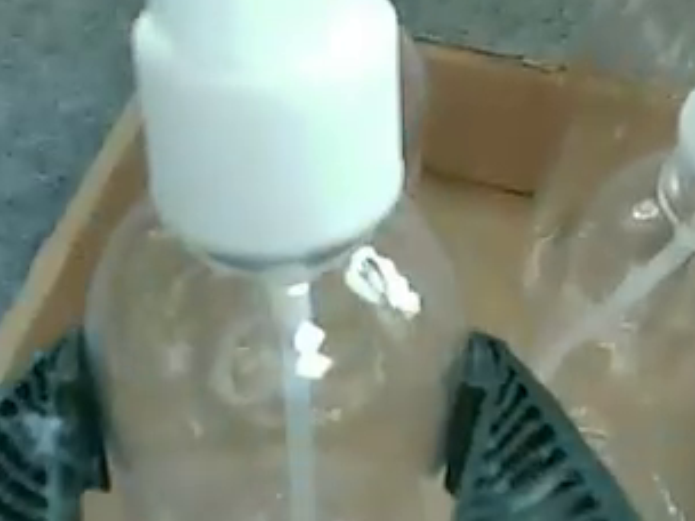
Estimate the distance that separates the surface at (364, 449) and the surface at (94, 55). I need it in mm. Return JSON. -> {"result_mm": 210}
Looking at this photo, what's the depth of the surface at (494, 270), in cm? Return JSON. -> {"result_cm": 24.7}
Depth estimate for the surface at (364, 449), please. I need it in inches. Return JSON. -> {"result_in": 4.2}
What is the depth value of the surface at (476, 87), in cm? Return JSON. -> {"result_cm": 24.0}
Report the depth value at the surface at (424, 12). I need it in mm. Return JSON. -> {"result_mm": 305}
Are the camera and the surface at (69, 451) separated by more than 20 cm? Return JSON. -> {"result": false}
